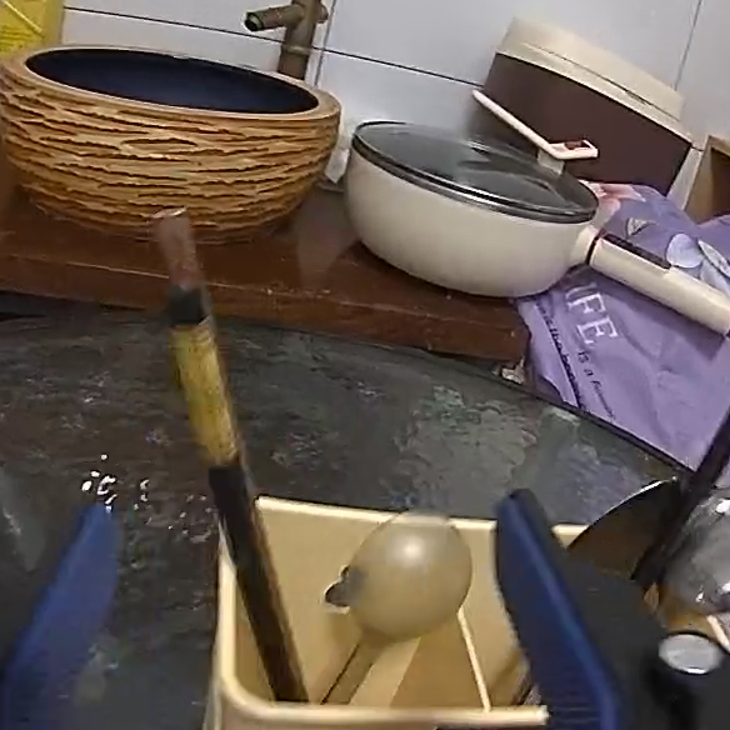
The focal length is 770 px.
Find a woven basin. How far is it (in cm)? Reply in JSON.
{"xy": [110, 133], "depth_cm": 67.3}
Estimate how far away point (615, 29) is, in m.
1.110
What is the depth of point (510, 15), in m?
1.088
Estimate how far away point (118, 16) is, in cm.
102.5
